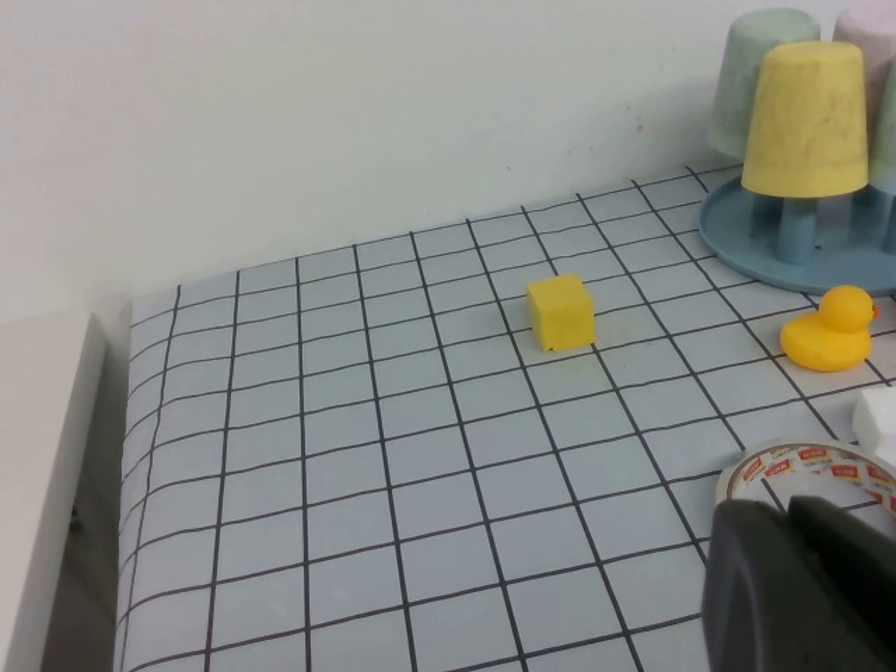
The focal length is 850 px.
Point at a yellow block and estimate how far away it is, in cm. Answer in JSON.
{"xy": [562, 311], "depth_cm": 53.1}
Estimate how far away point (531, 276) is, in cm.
62.8
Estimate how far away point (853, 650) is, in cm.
7.6
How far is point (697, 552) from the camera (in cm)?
41.2
